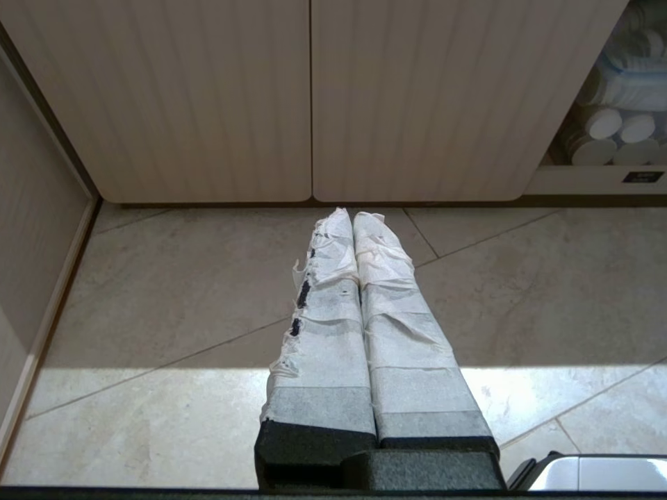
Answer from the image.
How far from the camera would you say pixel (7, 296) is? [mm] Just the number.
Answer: 681
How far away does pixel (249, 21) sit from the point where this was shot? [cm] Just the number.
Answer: 61
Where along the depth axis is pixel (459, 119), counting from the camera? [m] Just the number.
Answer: 0.76
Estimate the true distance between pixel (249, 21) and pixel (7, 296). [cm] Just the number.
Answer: 55
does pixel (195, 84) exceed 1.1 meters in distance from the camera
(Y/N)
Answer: N.
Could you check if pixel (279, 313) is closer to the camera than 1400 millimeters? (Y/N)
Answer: Y.
